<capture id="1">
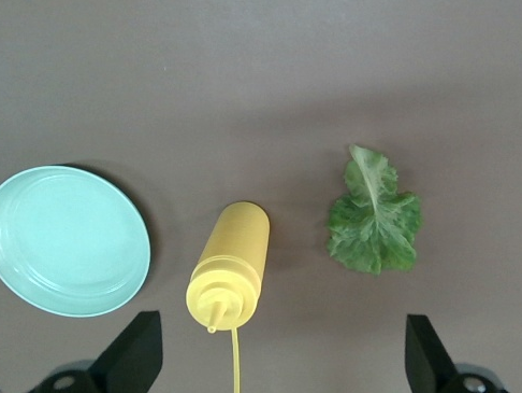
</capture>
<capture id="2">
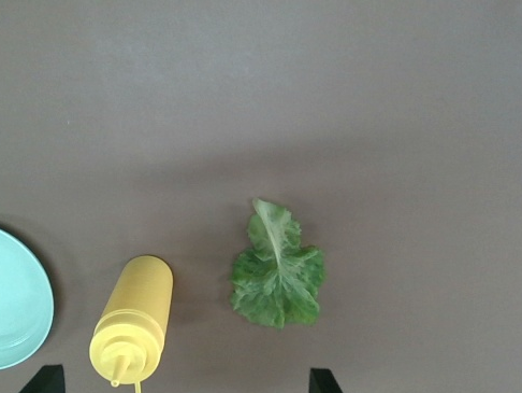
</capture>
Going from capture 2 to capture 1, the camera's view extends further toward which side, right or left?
Left

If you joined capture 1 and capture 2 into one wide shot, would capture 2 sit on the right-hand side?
Yes

